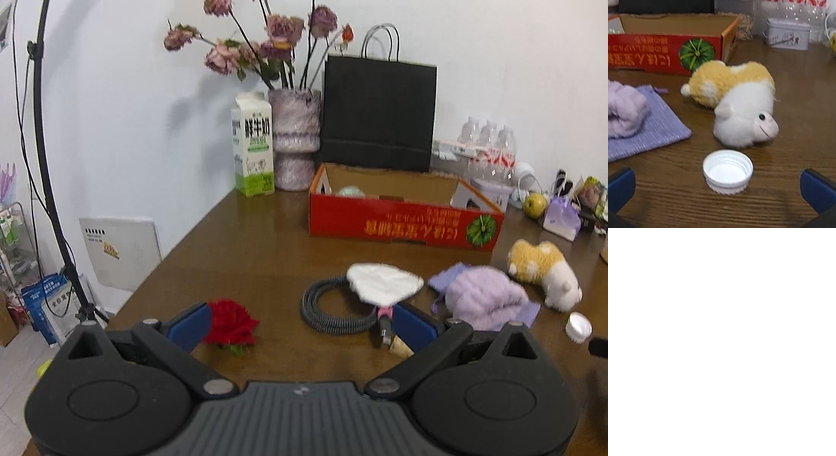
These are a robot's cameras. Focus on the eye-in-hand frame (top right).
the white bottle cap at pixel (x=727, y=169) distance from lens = 8.1 inches.
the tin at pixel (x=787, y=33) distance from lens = 22.8 inches.
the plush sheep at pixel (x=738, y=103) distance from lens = 9.7 inches.
